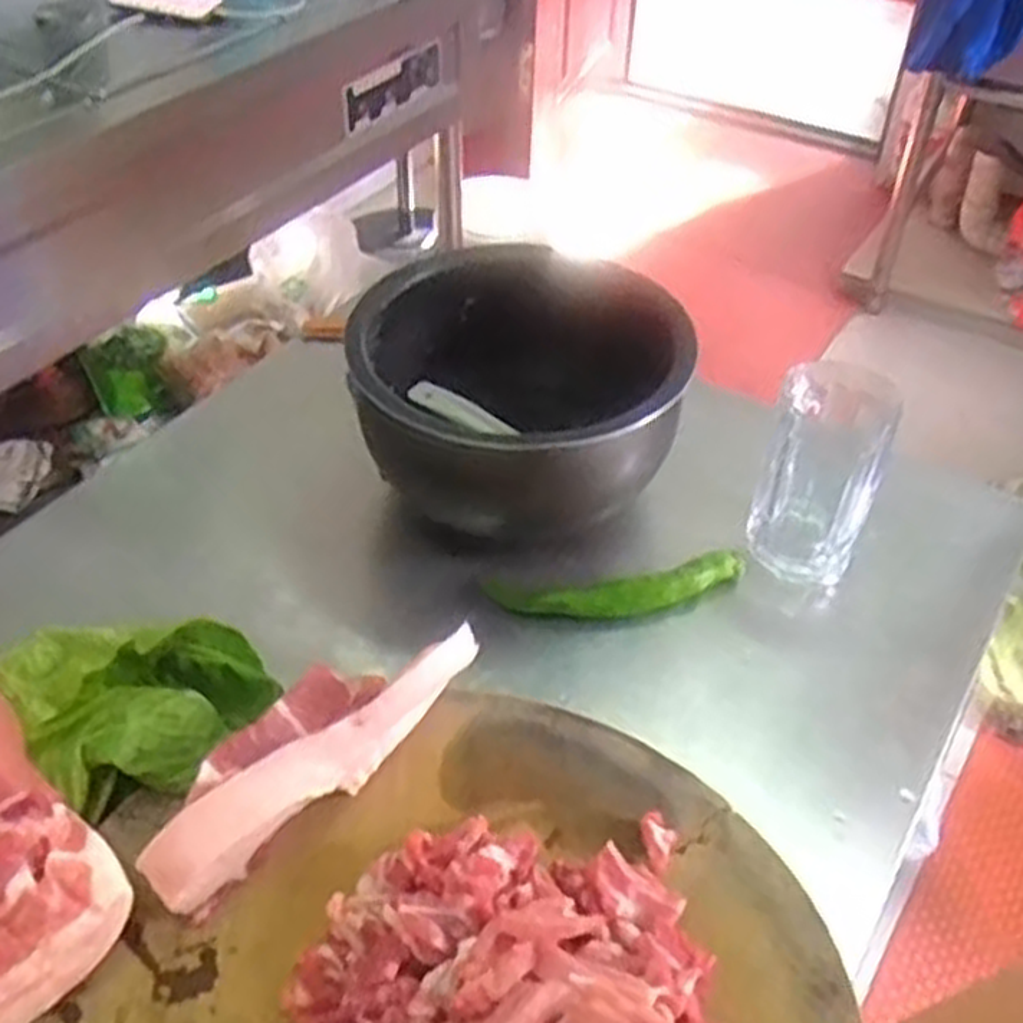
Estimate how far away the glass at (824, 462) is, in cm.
71.5
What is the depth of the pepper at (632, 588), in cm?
69.4
